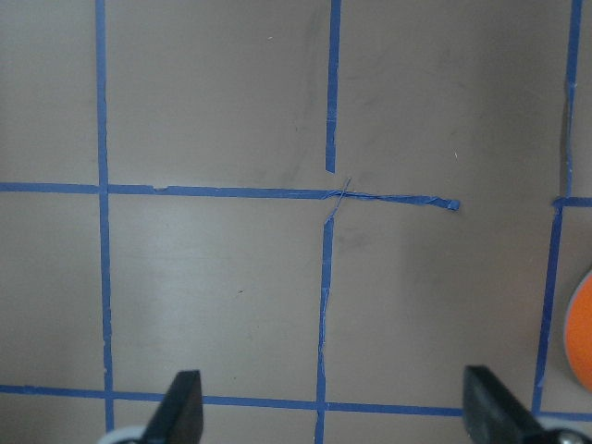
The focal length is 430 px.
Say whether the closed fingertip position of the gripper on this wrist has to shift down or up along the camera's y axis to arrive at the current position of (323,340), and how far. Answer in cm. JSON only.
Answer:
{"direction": "down", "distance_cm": 7.2}

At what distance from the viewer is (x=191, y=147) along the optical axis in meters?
0.455

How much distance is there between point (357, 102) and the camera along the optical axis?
0.440 meters

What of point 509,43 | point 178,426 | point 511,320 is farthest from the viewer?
point 511,320

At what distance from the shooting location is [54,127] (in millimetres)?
460

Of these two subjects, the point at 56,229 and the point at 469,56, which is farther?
the point at 56,229

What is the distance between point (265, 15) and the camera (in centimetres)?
43.4

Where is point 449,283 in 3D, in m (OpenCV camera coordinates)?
(0.163, 0.064, 0.460)

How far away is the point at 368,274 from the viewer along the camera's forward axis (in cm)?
46.3

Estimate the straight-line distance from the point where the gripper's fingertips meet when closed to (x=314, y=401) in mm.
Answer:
356

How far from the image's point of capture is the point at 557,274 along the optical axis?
0.453 metres

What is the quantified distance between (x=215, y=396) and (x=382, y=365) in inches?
7.56

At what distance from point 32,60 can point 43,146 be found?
0.296 ft

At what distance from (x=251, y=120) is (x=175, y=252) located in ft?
0.543

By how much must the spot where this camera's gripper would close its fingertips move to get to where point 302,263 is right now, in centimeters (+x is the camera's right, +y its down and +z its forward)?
(-0.7, -1.5, 30.5)

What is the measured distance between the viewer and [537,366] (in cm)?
46.7

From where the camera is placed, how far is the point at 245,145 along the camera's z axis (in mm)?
452

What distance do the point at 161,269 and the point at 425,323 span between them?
11.64 inches

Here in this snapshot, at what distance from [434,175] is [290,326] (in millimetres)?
224

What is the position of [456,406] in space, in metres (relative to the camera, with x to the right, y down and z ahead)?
(0.178, 0.204, 0.478)

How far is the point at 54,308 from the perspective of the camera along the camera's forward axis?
1.598 feet

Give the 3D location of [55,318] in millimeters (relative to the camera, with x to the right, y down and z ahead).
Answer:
(-276, 109, 489)

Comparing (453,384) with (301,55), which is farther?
(453,384)

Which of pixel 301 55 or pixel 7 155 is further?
pixel 7 155

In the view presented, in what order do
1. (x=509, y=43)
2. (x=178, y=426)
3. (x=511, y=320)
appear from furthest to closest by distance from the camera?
(x=511, y=320) → (x=509, y=43) → (x=178, y=426)

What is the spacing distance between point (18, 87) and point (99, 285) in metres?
0.230

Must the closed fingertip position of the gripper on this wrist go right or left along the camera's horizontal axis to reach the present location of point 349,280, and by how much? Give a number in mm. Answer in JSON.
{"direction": "right", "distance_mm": 44}
